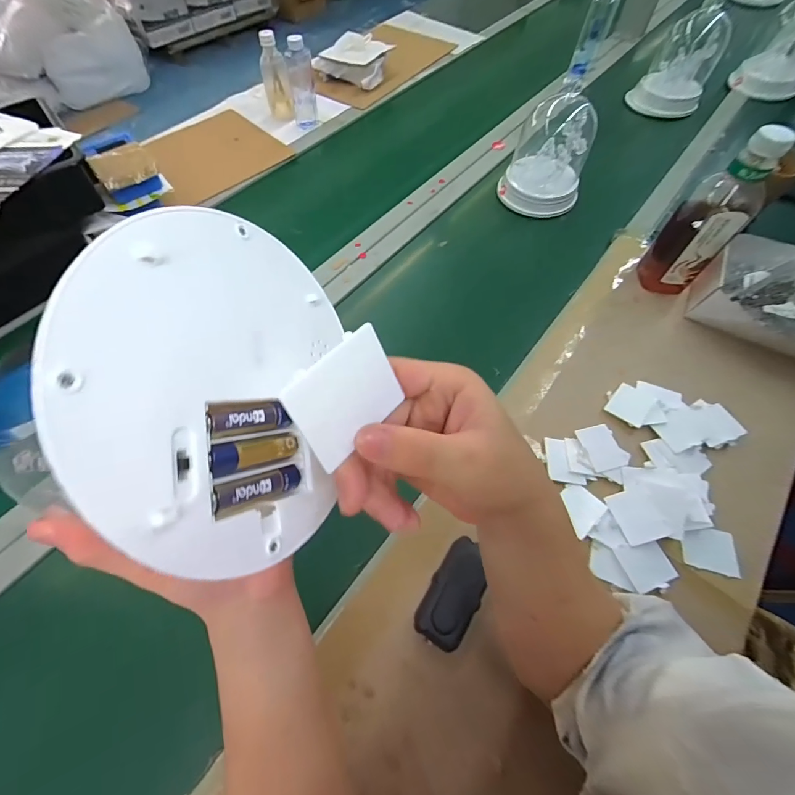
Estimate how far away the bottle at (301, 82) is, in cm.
91.4
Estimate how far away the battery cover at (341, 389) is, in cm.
18.1
